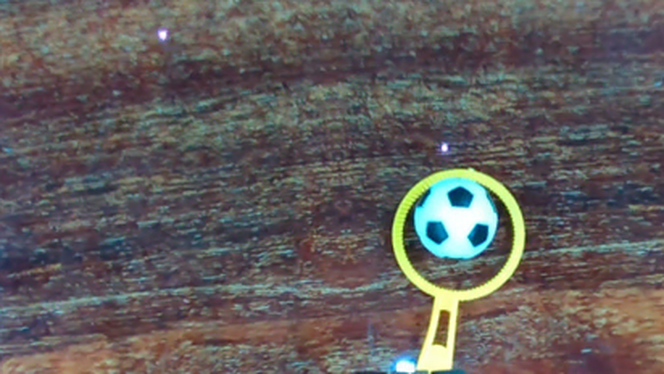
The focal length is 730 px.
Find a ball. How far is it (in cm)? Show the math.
Location: (453, 213)
Edges: (415, 219), (497, 219)
Span in pixels = 497 - 415 = 82 px
Real span ≈ 3.4 cm
Distance = focal length × real span / span in pixels = 730 × 3.4 / 82 = 30.3 cm
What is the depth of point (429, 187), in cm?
30.5
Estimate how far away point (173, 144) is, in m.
0.322
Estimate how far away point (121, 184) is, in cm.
32.3
